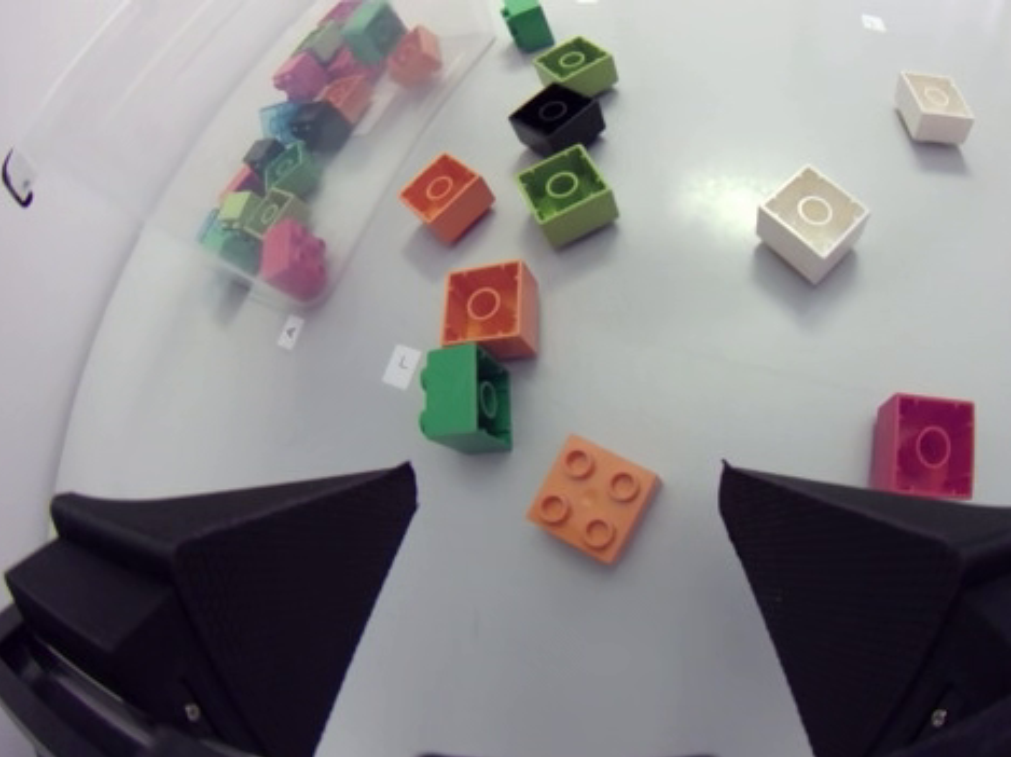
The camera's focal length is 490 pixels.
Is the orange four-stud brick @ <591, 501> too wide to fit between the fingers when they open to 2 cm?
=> Yes.
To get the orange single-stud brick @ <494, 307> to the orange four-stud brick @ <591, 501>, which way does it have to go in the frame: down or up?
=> down
